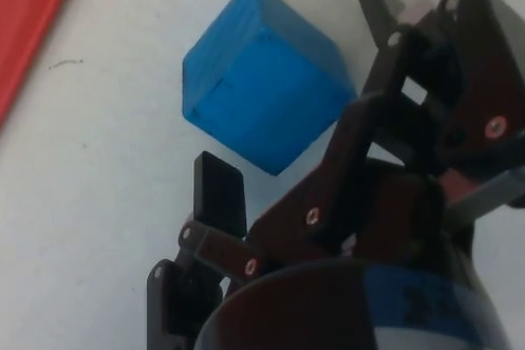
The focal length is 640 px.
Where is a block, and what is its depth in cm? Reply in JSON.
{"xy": [264, 92], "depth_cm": 23.9}
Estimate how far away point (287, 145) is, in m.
0.254
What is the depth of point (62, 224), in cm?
34.0
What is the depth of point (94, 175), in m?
0.321
